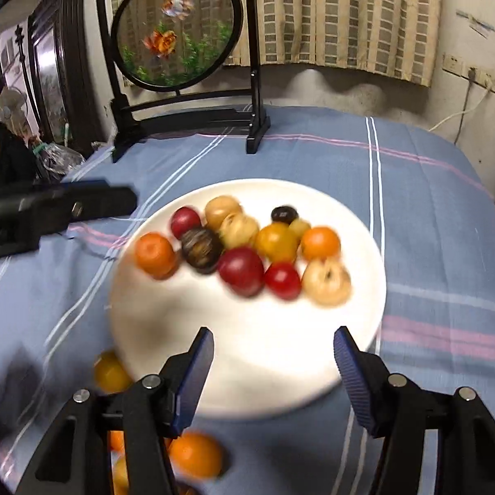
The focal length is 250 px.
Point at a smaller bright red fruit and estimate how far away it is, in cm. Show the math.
Location: (283, 279)
Endpoints: (264, 281), (301, 281)
Apparent span = 301 - 264 = 37 px
Physical span: about 3.1 cm
Distance from the camera = focal length * physical span / apparent span = 250 * 3.1 / 37 = 20.9 cm
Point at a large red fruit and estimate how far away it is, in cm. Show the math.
Location: (242, 270)
Endpoints: (227, 251), (259, 292)
Apparent span = sqrt((259 - 227)^2 + (292 - 251)^2) = 52 px
Physical span: about 4.4 cm
Distance from the camera = focal length * physical span / apparent span = 250 * 4.4 / 52 = 21.2 cm
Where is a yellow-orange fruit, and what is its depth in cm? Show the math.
Location: (277, 241)
Endpoints: (254, 242), (299, 244)
Apparent span = sqrt((299 - 254)^2 + (244 - 242)^2) = 45 px
Physical span: about 4.1 cm
Distance from the camera = focal length * physical span / apparent span = 250 * 4.1 / 45 = 22.8 cm
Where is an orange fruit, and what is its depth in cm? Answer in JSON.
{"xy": [153, 252], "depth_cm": 22.1}
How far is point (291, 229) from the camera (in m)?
0.243
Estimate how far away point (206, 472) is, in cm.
12.1
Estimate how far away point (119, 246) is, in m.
0.282
